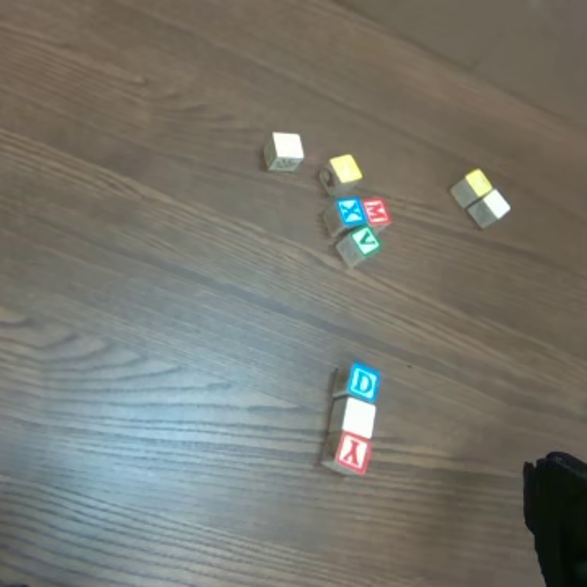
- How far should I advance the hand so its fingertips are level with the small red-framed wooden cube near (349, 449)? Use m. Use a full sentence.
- Moving straight along its axis, the tool tip reaches the level of the small red-framed wooden cube near (349, 449) after 0.288m.
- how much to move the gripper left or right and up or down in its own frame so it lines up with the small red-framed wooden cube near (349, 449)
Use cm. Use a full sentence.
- To line the gripper up with the small red-framed wooden cube near (349, 449) in its own frame, it should move 8.6cm right and 25.4cm down.
